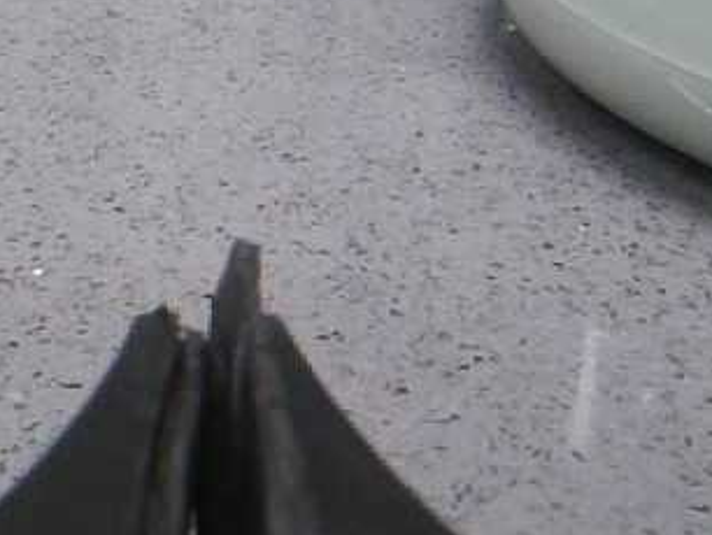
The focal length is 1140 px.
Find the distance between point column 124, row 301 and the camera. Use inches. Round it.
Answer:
9 in.
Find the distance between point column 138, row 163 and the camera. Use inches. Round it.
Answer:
11 in.
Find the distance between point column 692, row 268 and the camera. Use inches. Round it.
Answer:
11 in.
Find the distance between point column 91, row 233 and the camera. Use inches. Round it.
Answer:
10 in.
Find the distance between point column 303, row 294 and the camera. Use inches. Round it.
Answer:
10 in.
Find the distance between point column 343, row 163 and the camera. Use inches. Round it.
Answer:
12 in.
